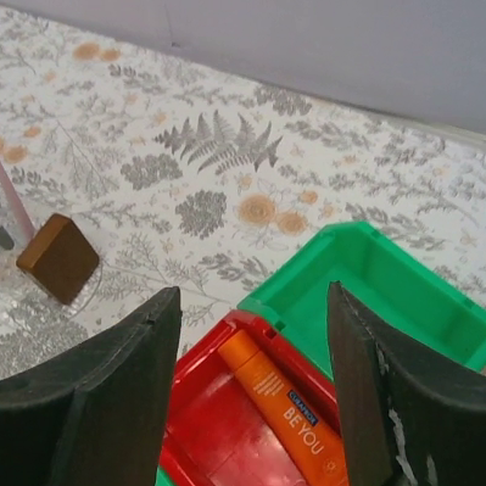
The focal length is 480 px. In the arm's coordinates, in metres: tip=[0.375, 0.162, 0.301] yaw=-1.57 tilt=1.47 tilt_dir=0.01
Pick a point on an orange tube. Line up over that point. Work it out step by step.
Orange tube: at (312, 443)
Spot straight below the gripper: (285, 454)
Error right in the picture ≈ 0.020 m
Error up in the picture ≈ 0.006 m
Picture right, in the arm's axes = (cos(yaw), sin(yaw)) = (cos(-1.57), sin(-1.57)) = (0.001, -1.000)
Picture up, in the arm's axes = (-sin(yaw), cos(yaw)) = (1.000, 0.001)
Move = error right · picture right + error up · picture up = 0.020 · (0.001, -1.000) + 0.006 · (1.000, 0.001) = (0.006, -0.020) m
New position = tip + move = (0.375, 0.162) + (0.006, -0.020) = (0.381, 0.142) m
Distance to move = √(0.006² + (-0.020)²) = 0.021 m
Lined up before the move (within 0.02 m)? 0.021 ≥ 0.02, so no
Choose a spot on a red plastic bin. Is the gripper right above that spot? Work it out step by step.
Red plastic bin: at (225, 459)
Spot straight below the gripper: (285, 454)
Error right in the picture ≈ -0.049 m
Error up in the picture ≈ -0.002 m
Picture right, in the arm's axes = (cos(yaw), sin(yaw)) = (cos(-1.57), sin(-1.57)) = (0.001, -1.000)
Picture up, in the arm's axes = (-sin(yaw), cos(yaw)) = (1.000, 0.001)
Move = error right · picture right + error up · picture up = -0.049 · (0.001, -1.000) + (-0.002) · (1.000, 0.001) = (-0.002, 0.049) m
New position = tip + move = (0.375, 0.162) + (-0.002, 0.049) = (0.373, 0.211) m
Distance to move = √((-0.002)² + 0.049²) = 0.049 m
Lined up (within 0.02 m)? 0.049 ≥ 0.02, so no
